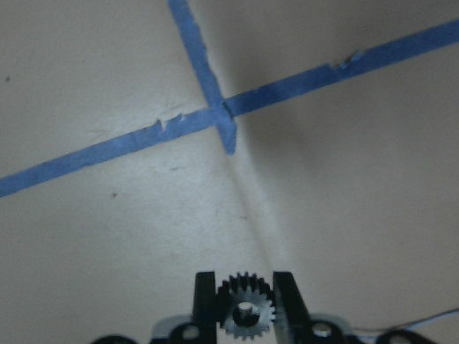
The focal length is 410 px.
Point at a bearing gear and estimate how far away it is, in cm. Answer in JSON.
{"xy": [244, 296], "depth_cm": 13.7}
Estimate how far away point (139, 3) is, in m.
0.18
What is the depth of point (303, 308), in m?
0.12
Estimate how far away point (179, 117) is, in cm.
20.1
